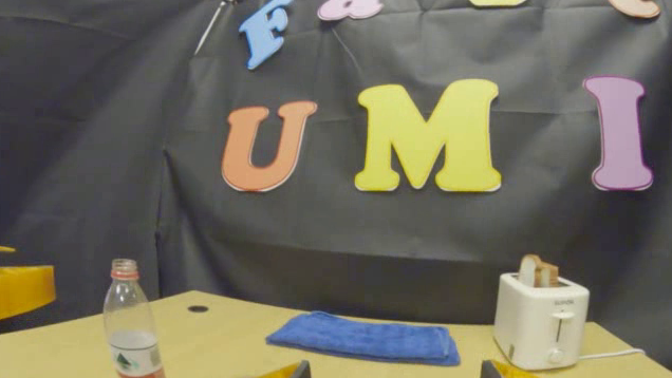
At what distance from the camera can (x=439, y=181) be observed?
0.776 meters

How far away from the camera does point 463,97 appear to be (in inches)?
31.02

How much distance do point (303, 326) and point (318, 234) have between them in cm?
29.1

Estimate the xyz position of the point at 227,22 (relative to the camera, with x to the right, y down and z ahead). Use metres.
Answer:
(-0.558, -0.900, 1.396)

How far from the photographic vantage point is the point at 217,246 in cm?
102.6

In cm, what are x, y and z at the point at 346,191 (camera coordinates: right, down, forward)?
(2.5, 0.8, 88.0)

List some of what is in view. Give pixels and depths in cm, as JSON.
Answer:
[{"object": "bottle", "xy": [136, 352], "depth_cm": 28.2}]

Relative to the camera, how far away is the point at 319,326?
0.669m

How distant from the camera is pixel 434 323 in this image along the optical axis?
734 mm

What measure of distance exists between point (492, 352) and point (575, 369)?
17.5 centimetres

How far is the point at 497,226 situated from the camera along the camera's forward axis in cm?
68.9

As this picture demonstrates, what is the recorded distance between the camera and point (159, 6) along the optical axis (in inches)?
46.41

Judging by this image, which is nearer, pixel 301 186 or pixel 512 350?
pixel 512 350

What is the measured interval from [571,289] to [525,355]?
0.147 m

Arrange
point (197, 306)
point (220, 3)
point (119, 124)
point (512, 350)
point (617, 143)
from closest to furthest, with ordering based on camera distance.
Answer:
point (512, 350) → point (617, 143) → point (197, 306) → point (119, 124) → point (220, 3)

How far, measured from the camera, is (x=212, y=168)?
110.0cm

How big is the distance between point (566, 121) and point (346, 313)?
2.510 feet

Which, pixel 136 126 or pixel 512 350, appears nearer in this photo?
pixel 512 350
